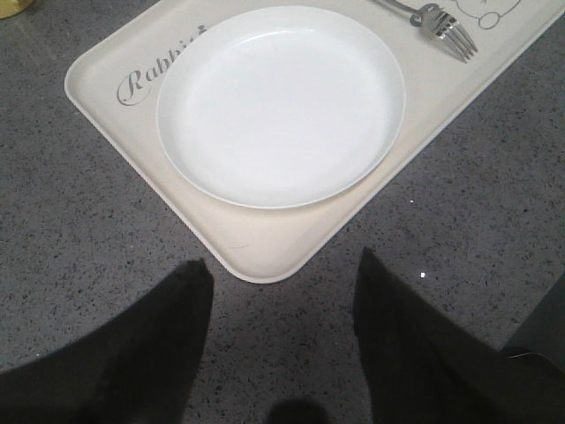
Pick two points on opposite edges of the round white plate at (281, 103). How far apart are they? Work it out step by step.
Real size ≈ 18.4 cm
Edge pixels: (157, 107), (403, 107)
Size in pixels = 403 − 157 = 246 px
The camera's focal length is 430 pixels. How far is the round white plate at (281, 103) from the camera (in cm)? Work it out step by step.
Distance = focal length × real size ÷ size in pixels = 430 × 18.4 ÷ 246 = 32.2 cm
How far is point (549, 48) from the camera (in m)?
0.34
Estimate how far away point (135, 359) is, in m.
0.07
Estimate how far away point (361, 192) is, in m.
0.30
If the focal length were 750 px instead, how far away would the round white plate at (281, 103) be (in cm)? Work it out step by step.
Distance = focal length × real size ÷ size in pixels = 750 × 18.4 ÷ 246 = 56.1 cm
